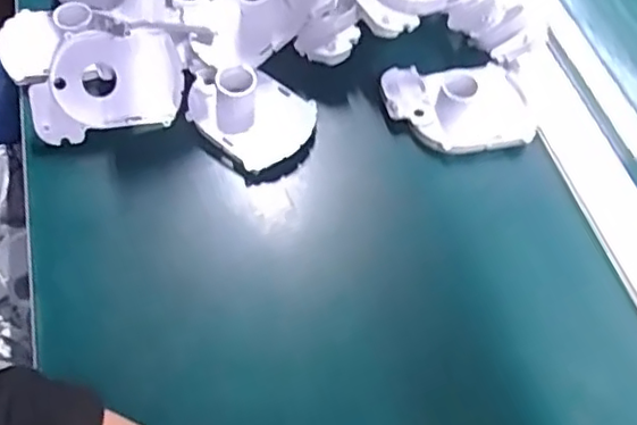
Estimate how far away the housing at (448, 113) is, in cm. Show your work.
Endpoints: (388, 114), (529, 105)
Actual size: about 9.8 cm
Apparent size = sqrt((529 - 388)^2 + (114 - 105)^2) = 141 px
Focal length: about 690 px
Depth = focal length * actual size / apparent size = 690 * 9.8 / 141 = 48.0 cm
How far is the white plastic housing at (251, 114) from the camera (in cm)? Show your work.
Endpoints: (195, 79), (305, 146)
Actual size: about 8.9 cm
Apparent size = sqrt((305 - 195)^2 + (146 - 79)^2) = 129 px
Depth = focal length * actual size / apparent size = 690 * 8.9 / 129 = 47.6 cm
